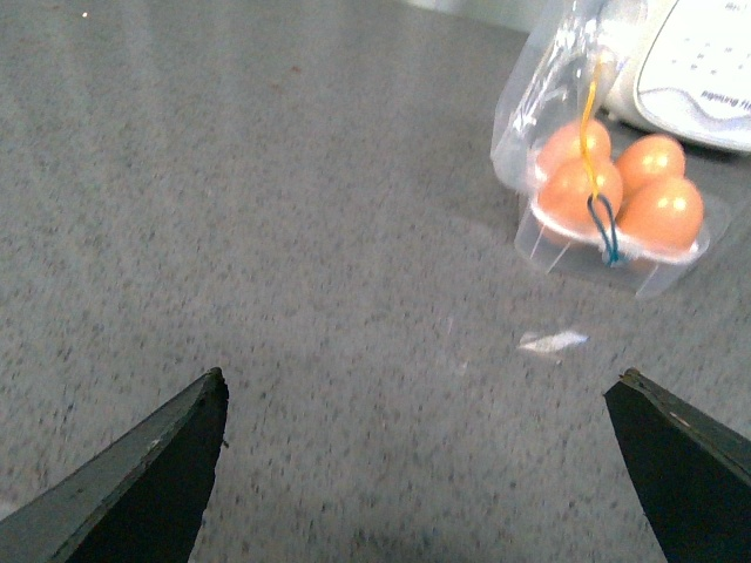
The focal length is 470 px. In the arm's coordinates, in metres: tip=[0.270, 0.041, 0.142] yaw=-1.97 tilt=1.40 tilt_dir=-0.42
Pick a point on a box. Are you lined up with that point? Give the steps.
Box: at (563, 249)
Spot straight below the gripper: (370, 549)
Gap right in the image ≈ 0.103 m
Gap up in the image ≈ 0.150 m
Image right, in the arm's axes = (cos(yaw), sin(yaw)) = (cos(-1.97), sin(-1.97)) = (-0.389, -0.921)
Image up, in the arm's axes = (-sin(yaw), cos(yaw)) = (0.921, -0.389)
Move = gap right · image right + gap up · image up = 0.103 · (-0.389, -0.921) + 0.150 · (0.921, -0.389) = (0.098, -0.153) m
Goal = tip + move = (0.270, 0.041) + (0.098, -0.153) = (0.368, -0.112) m
Length of the move = √(0.098² + (-0.153)²) = 0.182 m
Lined up (within 0.02 m)? 0.182 ≥ 0.02, so no
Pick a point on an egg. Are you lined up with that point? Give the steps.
Egg: at (663, 211)
Spot straight below the gripper: (370, 549)
Gap right in the image ≈ 0.146 m
Gap up in the image ≈ 0.150 m
Image right, in the arm's axes = (cos(yaw), sin(yaw)) = (cos(-1.97), sin(-1.97)) = (-0.389, -0.921)
Image up, in the arm's axes = (-sin(yaw), cos(yaw)) = (0.921, -0.389)
Move = gap right · image right + gap up · image up = 0.146 · (-0.389, -0.921) + 0.150 · (0.921, -0.389) = (0.081, -0.193) m
Goal = tip + move = (0.270, 0.041) + (0.081, -0.193) = (0.351, -0.152) m
Length of the move = √(0.081² + (-0.193)²) = 0.209 m
Lined up (within 0.02 m)? 0.209 ≥ 0.02, so no
